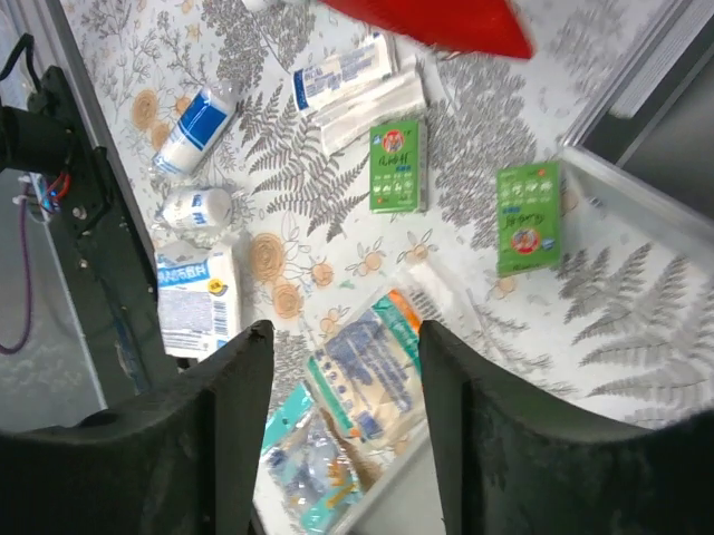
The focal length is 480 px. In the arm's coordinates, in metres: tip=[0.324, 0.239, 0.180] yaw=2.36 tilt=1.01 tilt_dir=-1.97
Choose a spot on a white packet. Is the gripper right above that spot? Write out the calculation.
White packet: pixel (196, 278)
Where the gripper would land: (494, 307)
Offset right in the image ≈ -0.232 m
Offset up in the image ≈ 0.022 m
Image right, in the arm's axes = (cos(yaw), sin(yaw)) = (cos(2.36), sin(2.36)) = (-0.710, 0.704)
Image up, in the arm's axes = (-sin(yaw), cos(yaw)) = (-0.704, -0.710)
Move = offset right * image right + offset up * image up = -0.232 * (-0.710, 0.704) + 0.022 * (-0.704, -0.710) = (0.149, -0.179) m
Goal = tip + move = (0.324, 0.239) + (0.149, -0.179) = (0.473, 0.060) m
Distance to move = sqrt(0.149^2 + (-0.179)^2) = 0.233 m
Lined up (within 0.02 m)? 0.233 >= 0.02, so no
